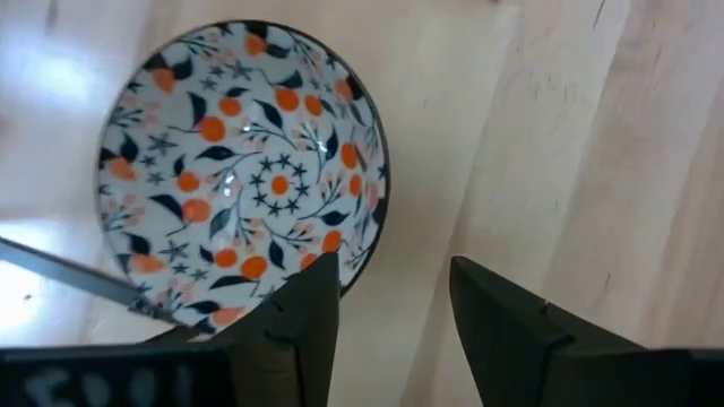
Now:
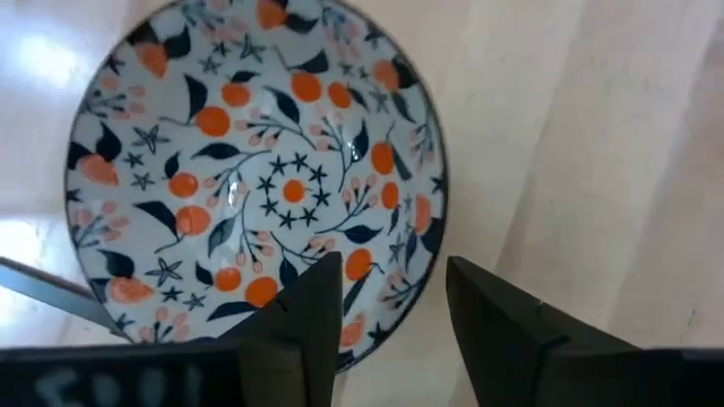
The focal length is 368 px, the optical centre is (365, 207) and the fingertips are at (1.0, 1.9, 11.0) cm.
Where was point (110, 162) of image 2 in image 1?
[130, 163]
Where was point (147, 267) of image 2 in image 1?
[160, 247]
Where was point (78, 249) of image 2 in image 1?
[108, 231]
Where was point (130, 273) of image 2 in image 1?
[147, 251]
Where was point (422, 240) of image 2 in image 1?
[372, 216]
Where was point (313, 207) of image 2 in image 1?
[296, 198]
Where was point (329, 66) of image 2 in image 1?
[303, 82]
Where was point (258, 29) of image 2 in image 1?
[246, 56]
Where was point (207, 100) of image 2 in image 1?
[207, 111]
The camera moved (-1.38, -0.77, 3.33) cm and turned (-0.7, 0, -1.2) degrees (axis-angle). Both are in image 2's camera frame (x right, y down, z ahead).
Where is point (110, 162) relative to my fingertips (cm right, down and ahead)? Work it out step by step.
In image 1: (130, 163)
Lens distortion: small
Corrected for the turn = (130, 163) rotated by (0.7, 0, 1.2) degrees = (131, 154)
Disparity in x = 131 - 110 = 21 px
Pixels from centre = 131 - 365 = -234 px
Depth = (focal length × move right - pixels from centre × move ahead) / disparity = (368 × (-1.38) - (-234) × 3.33) / 21 = (-507.84 - (-779.22)) / 21 = 271.38 / 21 = 12.9 cm
Right of the camera ≈ -9.1 cm
Down from the camera ≈ -1.6 cm
Offset = (right, down, depth) - fingertips = (-9.1, -1.6, 12.9) - (1.0, 1.9, 11.0) = (-10.1, -3.5, 1.9) cm
Between the fingers? no
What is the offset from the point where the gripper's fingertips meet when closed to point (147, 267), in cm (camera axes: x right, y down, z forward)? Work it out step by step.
In image 1: (160, 247)
Lens distortion: small
Corrected for the turn = (160, 247) rotated by (0.7, 0, 1.2) degrees = (159, 238)
Disparity in y = 238 - 267 = -29 px
Pixels from centre = 238 - 207 = 31 px
Depth = (focal length × move down - pixels from centre × move ahead) / disparity = (368 × (-0.77) - 31 × 3.33) / (-29) = (-283.36 - 103.23) / (-29) = -386.59 / (-29) = 13.3 cm
Right of the camera = (x - centre x) × depth / focal length = (147 - 365) × 13.3 / 368 = -7.9 cm
Down from the camera = (y - centre y) × depth / focal length = (267 - 207) × 13.3 / 368 = 2.2 cm
Offset = (right, down, depth) - fingertips = (-7.9, 2.2, 13.3) - (1.0, 1.9, 11.0) = (-8.9, 0.3, 2.3) cm
Between the fingers? no
